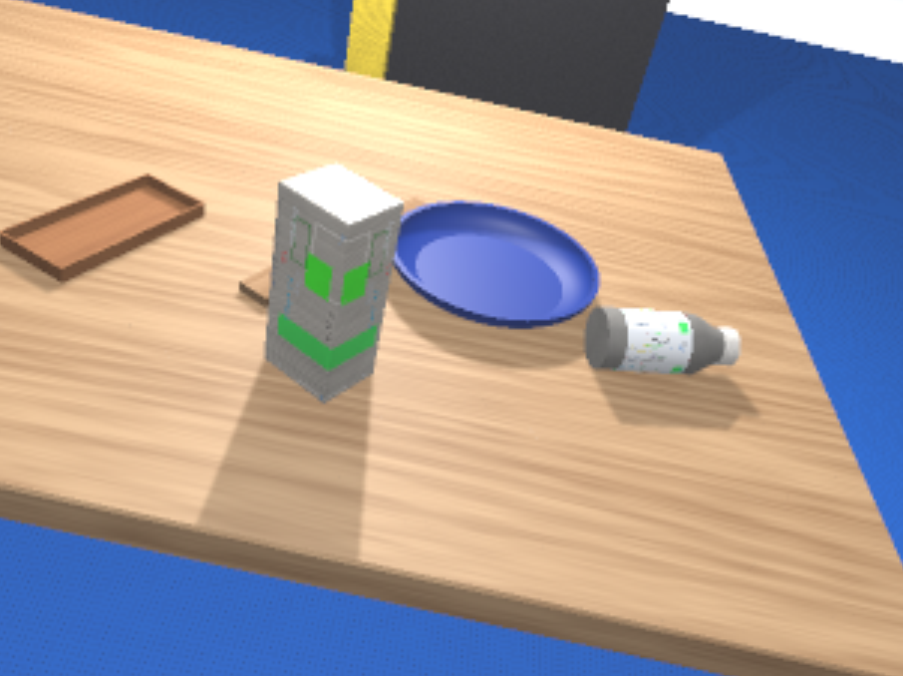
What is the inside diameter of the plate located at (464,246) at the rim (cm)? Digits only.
17.6

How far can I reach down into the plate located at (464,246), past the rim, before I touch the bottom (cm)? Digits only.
2.1

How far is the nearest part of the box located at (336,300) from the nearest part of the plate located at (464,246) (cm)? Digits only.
8.2

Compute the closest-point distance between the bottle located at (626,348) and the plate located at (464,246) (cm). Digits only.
1.0

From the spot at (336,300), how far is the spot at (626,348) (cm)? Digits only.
23.3

